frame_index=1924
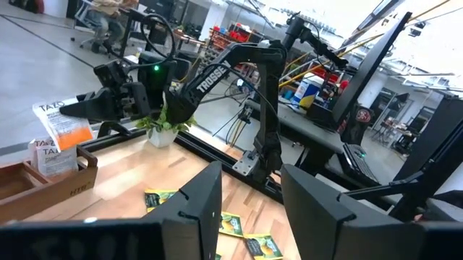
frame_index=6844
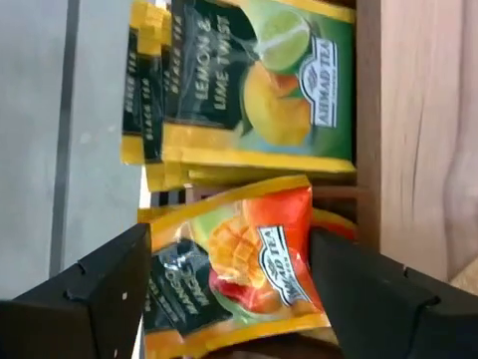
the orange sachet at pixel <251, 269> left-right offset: 0.7 centimeters to the right
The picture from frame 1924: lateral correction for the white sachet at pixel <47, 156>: left
